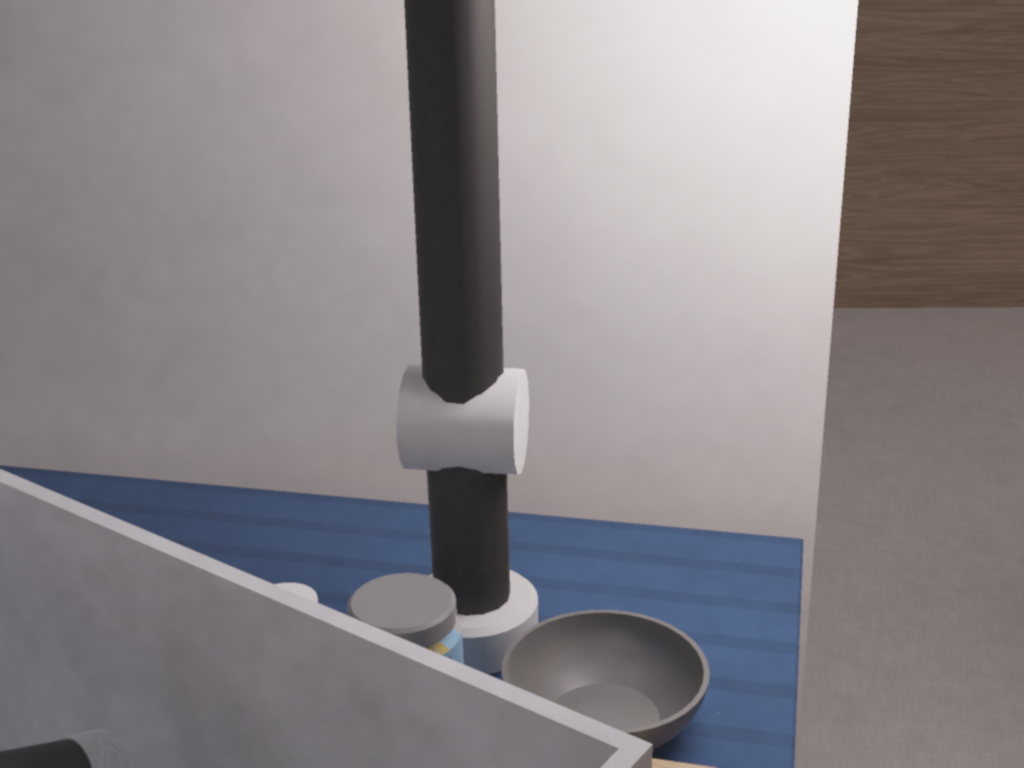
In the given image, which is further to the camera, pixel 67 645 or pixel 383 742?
pixel 67 645

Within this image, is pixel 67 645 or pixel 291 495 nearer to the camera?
pixel 67 645

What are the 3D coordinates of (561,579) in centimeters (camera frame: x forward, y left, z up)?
(86.9, -3.4, -13.4)

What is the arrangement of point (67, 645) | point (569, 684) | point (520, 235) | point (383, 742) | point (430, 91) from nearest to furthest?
1. point (383, 742)
2. point (67, 645)
3. point (430, 91)
4. point (569, 684)
5. point (520, 235)

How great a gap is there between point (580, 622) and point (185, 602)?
1.081ft

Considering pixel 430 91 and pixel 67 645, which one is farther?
pixel 430 91

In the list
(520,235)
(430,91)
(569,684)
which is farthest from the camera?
(520,235)

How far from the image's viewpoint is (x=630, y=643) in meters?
0.760

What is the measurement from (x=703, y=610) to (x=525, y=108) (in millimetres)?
385

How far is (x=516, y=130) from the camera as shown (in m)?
0.944

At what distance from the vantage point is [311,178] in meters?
0.997

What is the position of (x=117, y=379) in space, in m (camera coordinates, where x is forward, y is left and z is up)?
(1.112, 0.346, 0.004)

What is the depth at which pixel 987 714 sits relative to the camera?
167.9 cm

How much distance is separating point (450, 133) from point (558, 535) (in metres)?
0.365

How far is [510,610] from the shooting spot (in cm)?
77.2

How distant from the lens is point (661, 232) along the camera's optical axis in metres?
0.949

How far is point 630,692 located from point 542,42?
1.517ft

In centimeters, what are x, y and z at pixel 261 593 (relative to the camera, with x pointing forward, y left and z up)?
(45.3, 8.9, -7.5)

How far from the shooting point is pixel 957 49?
2886 mm

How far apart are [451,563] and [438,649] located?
101 mm

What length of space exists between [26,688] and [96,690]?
2.42 inches

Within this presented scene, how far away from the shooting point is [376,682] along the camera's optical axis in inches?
16.90

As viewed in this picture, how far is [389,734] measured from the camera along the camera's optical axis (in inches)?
17.11
